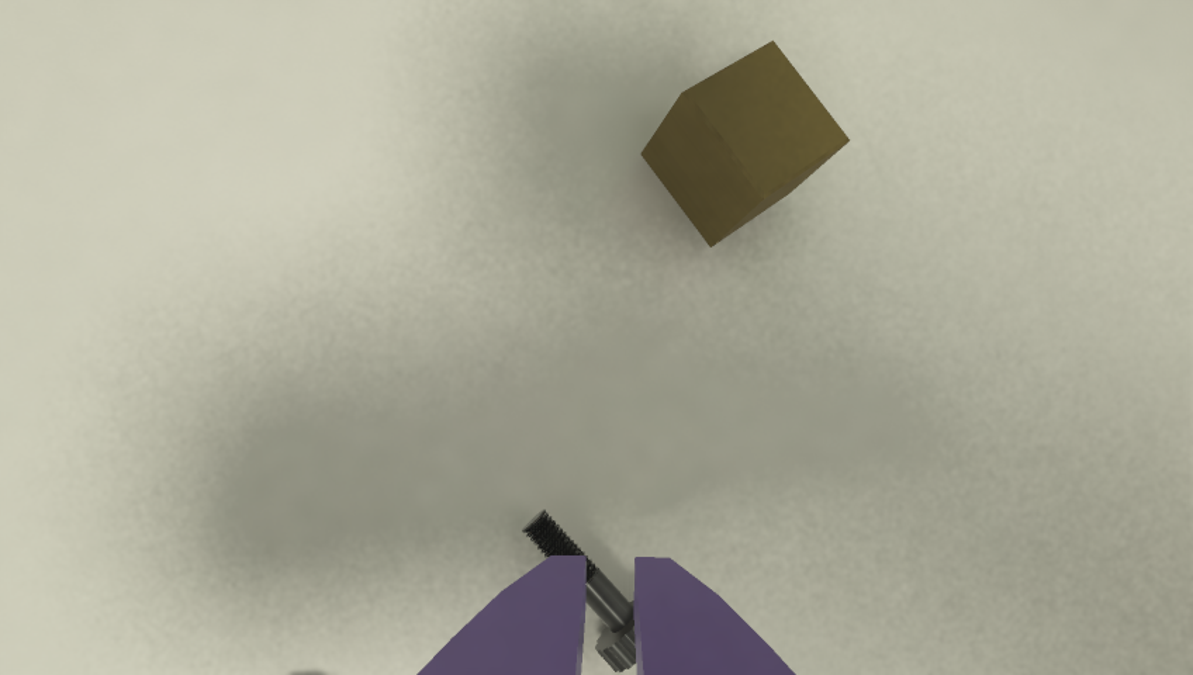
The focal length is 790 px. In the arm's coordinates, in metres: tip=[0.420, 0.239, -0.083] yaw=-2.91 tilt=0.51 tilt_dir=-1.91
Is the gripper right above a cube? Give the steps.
Cube: pixel (742, 142)
Spot straight below the gripper: (585, 580)
Gap right in the picture: about 0.026 m
Gap up in the picture: about 0.082 m
Picture right, in the arm's axes = (cos(yaw), sin(yaw)) = (cos(-2.91), sin(-2.91)) = (-0.973, -0.230)
Picture up, in the arm's axes = (-sin(yaw), cos(yaw)) = (0.230, -0.973)
Move = gap right * picture right + gap up * picture up = 0.026 * (-0.973, -0.230) + 0.082 * (0.230, -0.973) = (-0.006, -0.086) m
Goal = tip + move = (0.420, 0.239) + (-0.006, -0.086) = (0.414, 0.153) m
Length of the move = sqrt((-0.006)^2 + (-0.086)^2) = 0.086 m
Lined up (within 0.02 m)? 0.086 >= 0.02, so no
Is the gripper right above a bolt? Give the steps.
Bolt: pixel (597, 595)
Spot straight below the gripper: (585, 580)
Gap right in the picture: about 0.002 m
Gap up in the picture: about -0.003 m
Picture right, in the arm's axes = (cos(yaw), sin(yaw)) = (cos(-2.91), sin(-2.91)) = (-0.973, -0.230)
Picture up, in the arm's axes = (-sin(yaw), cos(yaw)) = (0.230, -0.973)
Move = gap right * picture right + gap up * picture up = 0.002 * (-0.973, -0.230) + (-0.003) * (0.230, -0.973) = (-0.003, 0.002) m
Goal = tip + move = (0.420, 0.239) + (-0.003, 0.002) = (0.417, 0.241) m
Length of the move = sqrt((-0.003)^2 + 0.002^2) = 0.004 m
Lined up (within 0.02 m)? 0.004 < 0.02, so yes
